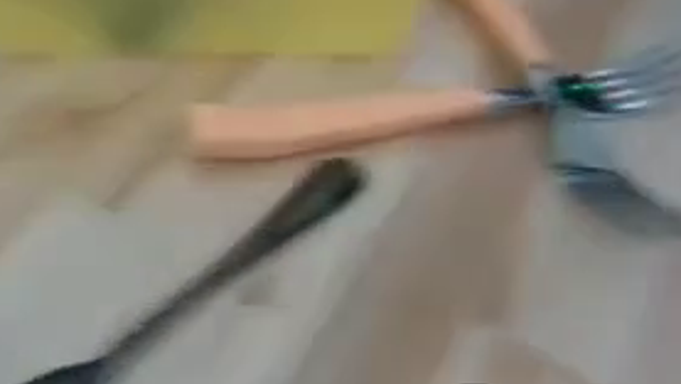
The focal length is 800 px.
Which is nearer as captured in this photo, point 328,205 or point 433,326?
point 433,326

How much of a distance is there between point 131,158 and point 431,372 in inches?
4.65

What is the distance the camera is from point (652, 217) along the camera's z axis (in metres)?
0.289

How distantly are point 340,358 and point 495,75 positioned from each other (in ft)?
0.480

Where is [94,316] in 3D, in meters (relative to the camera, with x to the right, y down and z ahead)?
(-0.070, 0.035, 0.218)

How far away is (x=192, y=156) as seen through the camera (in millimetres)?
268

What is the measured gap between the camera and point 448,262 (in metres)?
0.258

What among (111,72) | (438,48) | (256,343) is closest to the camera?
(256,343)

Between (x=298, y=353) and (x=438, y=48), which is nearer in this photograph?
(x=298, y=353)

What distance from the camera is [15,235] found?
231 millimetres

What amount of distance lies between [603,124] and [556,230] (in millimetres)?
59

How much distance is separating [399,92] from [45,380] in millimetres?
164

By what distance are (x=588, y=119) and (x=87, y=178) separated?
7.16 inches

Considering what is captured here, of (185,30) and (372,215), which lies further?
(185,30)

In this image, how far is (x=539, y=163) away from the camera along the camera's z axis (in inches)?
11.66

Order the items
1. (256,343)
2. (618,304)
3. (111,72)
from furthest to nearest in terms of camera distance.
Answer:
(111,72), (618,304), (256,343)

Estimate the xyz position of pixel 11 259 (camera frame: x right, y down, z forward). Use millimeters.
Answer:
(-98, 20, 225)

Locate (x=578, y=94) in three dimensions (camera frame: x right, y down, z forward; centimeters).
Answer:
(8.5, -3.5, 32.2)

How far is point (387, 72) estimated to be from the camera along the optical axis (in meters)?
0.315

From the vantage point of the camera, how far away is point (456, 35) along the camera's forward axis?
337 millimetres

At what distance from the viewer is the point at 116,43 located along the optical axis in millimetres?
289

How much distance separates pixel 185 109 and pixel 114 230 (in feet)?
0.197

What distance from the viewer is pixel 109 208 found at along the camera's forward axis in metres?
0.246
